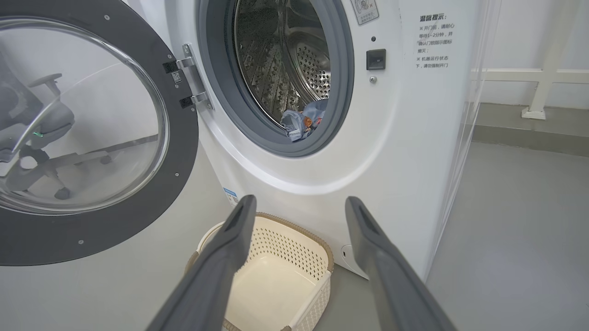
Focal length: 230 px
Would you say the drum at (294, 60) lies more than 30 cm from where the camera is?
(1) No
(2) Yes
2
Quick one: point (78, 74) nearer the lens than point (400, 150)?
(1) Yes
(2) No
2
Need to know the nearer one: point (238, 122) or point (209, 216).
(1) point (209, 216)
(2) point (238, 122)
2
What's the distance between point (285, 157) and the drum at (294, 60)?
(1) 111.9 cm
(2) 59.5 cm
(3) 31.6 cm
3
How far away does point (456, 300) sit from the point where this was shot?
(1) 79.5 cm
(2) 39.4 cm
2
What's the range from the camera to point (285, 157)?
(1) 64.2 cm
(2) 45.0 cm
2
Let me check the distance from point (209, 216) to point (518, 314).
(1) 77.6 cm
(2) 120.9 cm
1
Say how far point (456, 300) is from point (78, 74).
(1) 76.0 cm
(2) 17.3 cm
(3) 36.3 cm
1
